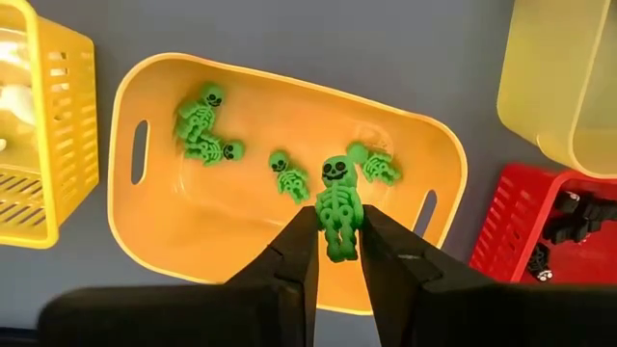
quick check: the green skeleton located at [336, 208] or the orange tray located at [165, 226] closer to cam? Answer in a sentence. Weighing the green skeleton located at [336, 208] against the orange tray located at [165, 226] for camera distance, the nearer is the green skeleton.
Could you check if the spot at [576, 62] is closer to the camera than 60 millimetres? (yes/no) no
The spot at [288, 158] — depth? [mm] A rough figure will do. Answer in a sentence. The spot at [288, 158] lies at roughly 190 millimetres from the camera.
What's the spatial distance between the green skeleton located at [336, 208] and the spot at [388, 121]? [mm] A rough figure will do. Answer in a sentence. Measured in 3D, the distance from the green skeleton located at [336, 208] to the spot at [388, 121] is 96 millimetres.
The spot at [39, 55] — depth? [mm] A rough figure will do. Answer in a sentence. The spot at [39, 55] has a depth from the camera of 126 millimetres.
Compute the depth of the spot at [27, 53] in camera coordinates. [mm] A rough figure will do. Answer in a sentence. The distance between the lens and the spot at [27, 53] is 176 millimetres.
